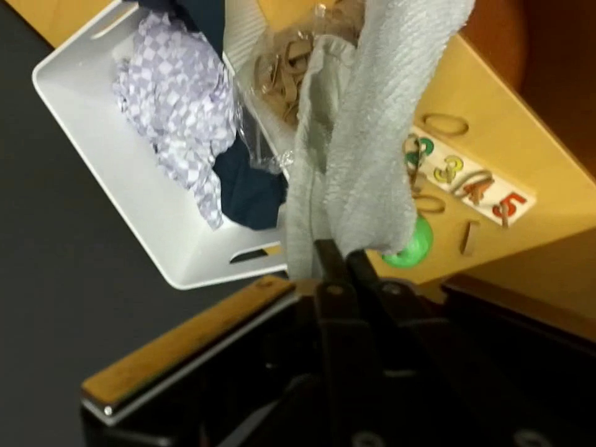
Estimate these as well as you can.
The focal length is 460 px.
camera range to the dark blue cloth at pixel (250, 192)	60.0 cm
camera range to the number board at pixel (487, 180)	62.7 cm
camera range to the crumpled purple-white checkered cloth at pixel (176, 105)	55.5 cm
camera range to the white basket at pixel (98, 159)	64.2 cm
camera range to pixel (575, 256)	60.1 cm
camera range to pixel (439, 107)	60.2 cm
